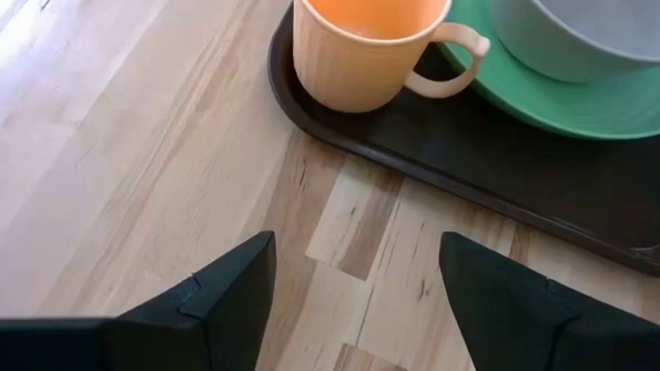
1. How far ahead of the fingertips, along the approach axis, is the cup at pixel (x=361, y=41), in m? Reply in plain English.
The forward distance from the fingertips along the tool axis to the cup at pixel (x=361, y=41) is 0.098 meters.
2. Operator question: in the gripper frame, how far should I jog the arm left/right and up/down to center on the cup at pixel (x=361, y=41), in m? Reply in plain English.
The in-plane displacement from the gripper axis to the cup at pixel (x=361, y=41) amounts to 0.004 meters right and 0.063 meters up.
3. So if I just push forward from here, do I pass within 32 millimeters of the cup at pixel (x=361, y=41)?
no
